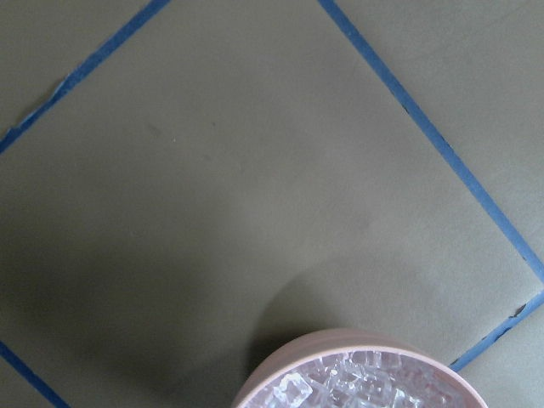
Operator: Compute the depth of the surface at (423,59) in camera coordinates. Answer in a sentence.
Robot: Its depth is about 0.321 meters.
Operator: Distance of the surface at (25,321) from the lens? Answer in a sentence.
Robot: The depth is 0.339 meters.
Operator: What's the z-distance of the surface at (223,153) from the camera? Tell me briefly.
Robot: Somewhere near 0.326 meters.
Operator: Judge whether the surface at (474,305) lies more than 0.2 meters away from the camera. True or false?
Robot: true
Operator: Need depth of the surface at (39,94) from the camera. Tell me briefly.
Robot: 0.314 meters or so.
